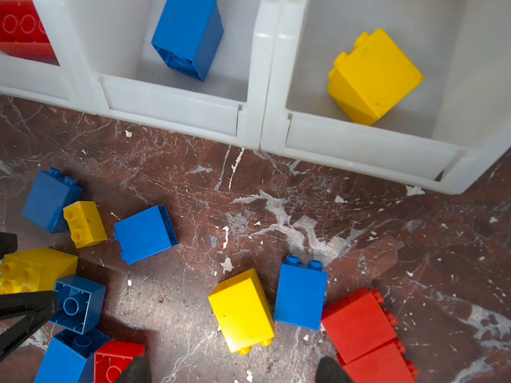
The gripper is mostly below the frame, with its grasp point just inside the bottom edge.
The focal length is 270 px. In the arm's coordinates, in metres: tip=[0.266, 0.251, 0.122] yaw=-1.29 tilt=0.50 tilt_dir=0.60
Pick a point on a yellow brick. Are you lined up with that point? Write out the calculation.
Yellow brick: at (238, 298)
Spot straight below the gripper: (254, 297)
Offset right in the picture ≈ -0.011 m
Offset up in the picture ≈ -0.001 m
Picture right, in the arm's axes = (cos(yaw), sin(yaw)) = (cos(-1.29), sin(-1.29)) = (0.277, -0.961)
Picture up, in the arm's axes = (-sin(yaw), cos(yaw)) = (0.961, 0.277)
Move = offset right × picture right + offset up × picture up = -0.011 × (0.277, -0.961) + (-0.001) × (0.961, 0.277) = (-0.004, 0.010) m
Target = tip + move = (0.266, 0.251) + (-0.004, 0.010) = (0.262, 0.261) m
Length of the move = √((-0.004)² + 0.010²) = 0.011 m
Lined up (within 0.02 m)? 0.011 < 0.02, so yes
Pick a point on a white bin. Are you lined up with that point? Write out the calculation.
White bin: at (494, 39)
Spot straight below the gripper: (254, 297)
Offset right in the picture ≈ 0.127 m
Offset up in the picture ≈ 0.136 m
Picture right, in the arm's axes = (cos(yaw), sin(yaw)) = (cos(-1.29), sin(-1.29)) = (0.277, -0.961)
Picture up, in the arm's axes = (-sin(yaw), cos(yaw)) = (0.961, 0.277)
Move = offset right × picture right + offset up × picture up = 0.127 × (0.277, -0.961) + 0.136 × (0.961, 0.277) = (0.166, -0.084) m
Target = tip + move = (0.266, 0.251) + (0.166, -0.084) = (0.432, 0.167) m
Length of the move = √(0.166² + (-0.084)²) = 0.186 m
Lined up (within 0.02 m)? 0.186 ≥ 0.02, so no
